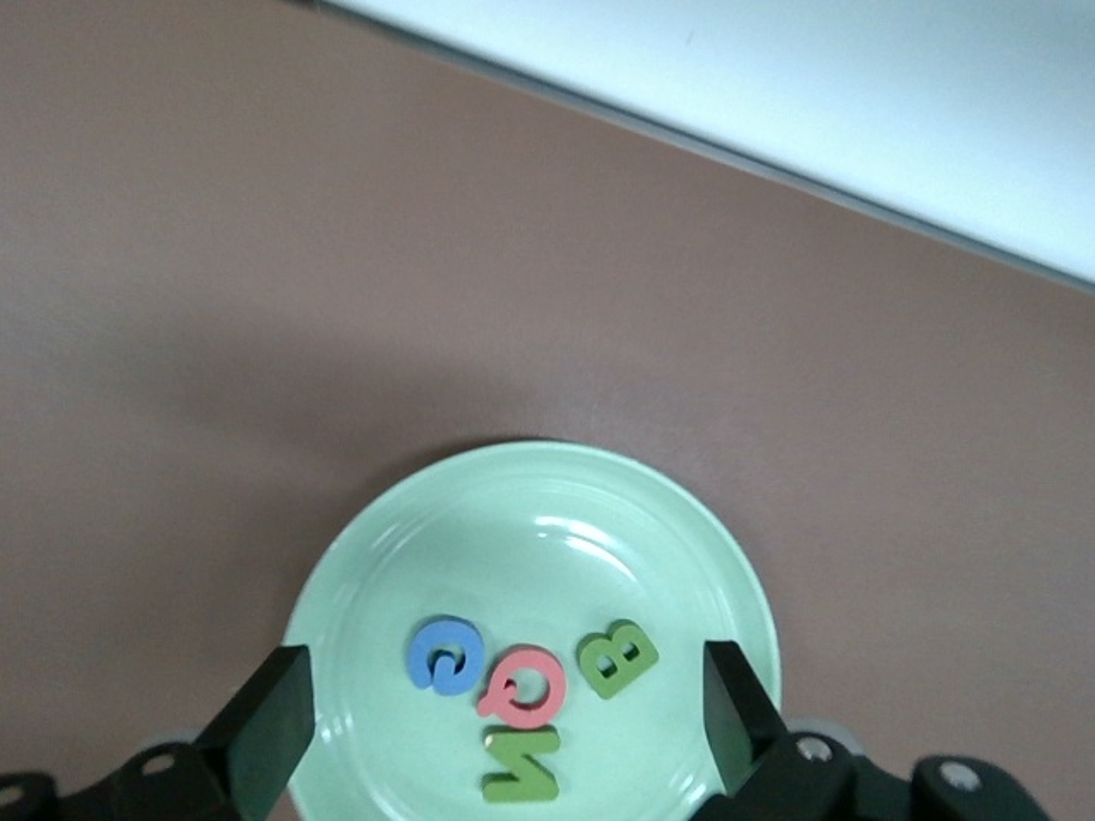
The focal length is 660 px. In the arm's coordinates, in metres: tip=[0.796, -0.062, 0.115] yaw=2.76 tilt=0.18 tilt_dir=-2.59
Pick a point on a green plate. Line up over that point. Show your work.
Green plate: pixel (531, 513)
Where the gripper would land: (494, 566)
Gap right in the image ≈ 0.015 m
Gap up in the image ≈ 0.021 m
Image right, in the arm's axes = (cos(yaw), sin(yaw)) = (cos(2.76), sin(2.76)) = (-0.928, 0.372)
Image up, in the arm's axes = (-sin(yaw), cos(yaw)) = (-0.372, -0.928)
Move = gap right × image right + gap up × image up = 0.015 × (-0.928, 0.372) + 0.021 × (-0.372, -0.928) = (-0.022, -0.014) m
Target = tip + move = (0.796, -0.062) + (-0.022, -0.014) = (0.774, -0.076) m
Length of the move = √((-0.022)² + (-0.014)²) = 0.026 m
Lined up to begin with (within 0.02 m)? 0.026 ≥ 0.02, so no
